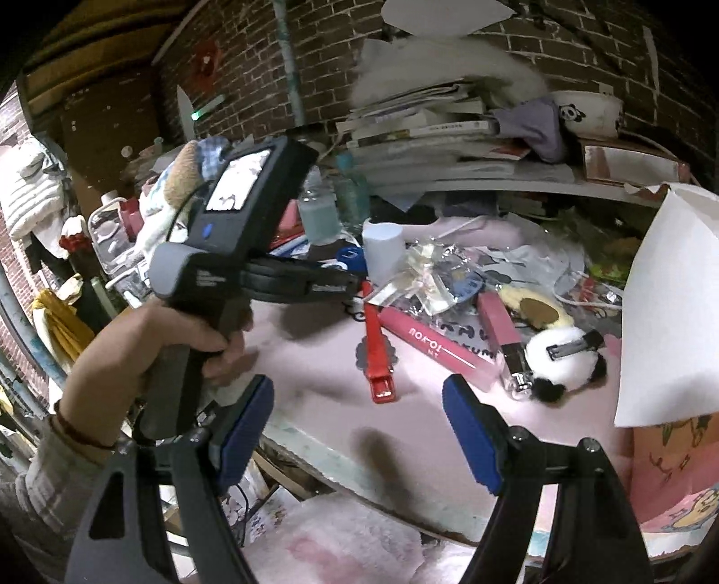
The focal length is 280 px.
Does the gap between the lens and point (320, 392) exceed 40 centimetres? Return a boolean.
false
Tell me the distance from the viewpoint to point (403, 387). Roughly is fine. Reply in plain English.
I'd say 18 centimetres.
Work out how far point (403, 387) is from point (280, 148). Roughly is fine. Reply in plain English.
Best guess: 17 centimetres.
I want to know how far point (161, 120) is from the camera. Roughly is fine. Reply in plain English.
Estimated at 107 centimetres.
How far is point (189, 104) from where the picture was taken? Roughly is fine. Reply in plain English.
It's roughly 90 centimetres from the lens.
